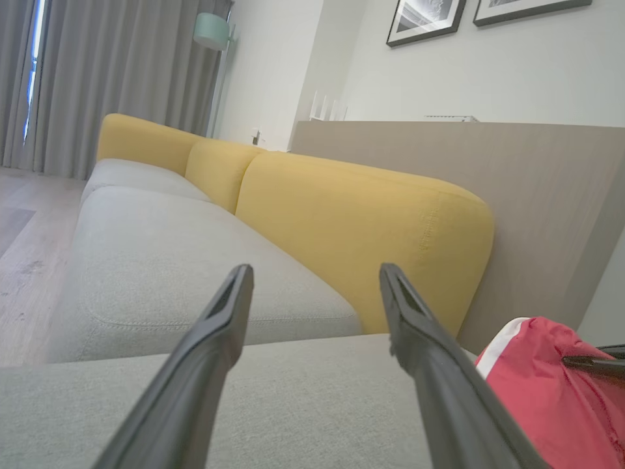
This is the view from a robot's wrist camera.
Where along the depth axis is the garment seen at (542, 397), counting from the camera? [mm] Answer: Estimated at 309 mm.
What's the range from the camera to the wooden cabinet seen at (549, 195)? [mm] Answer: 758 mm.
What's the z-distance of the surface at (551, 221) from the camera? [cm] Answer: It's about 74.8 cm away.
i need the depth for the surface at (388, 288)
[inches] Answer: The surface at (388, 288) sits about 3.7 in away.
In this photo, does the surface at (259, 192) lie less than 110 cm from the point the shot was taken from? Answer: No
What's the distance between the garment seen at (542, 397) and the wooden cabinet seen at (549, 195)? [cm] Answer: Estimated: 61.8 cm.
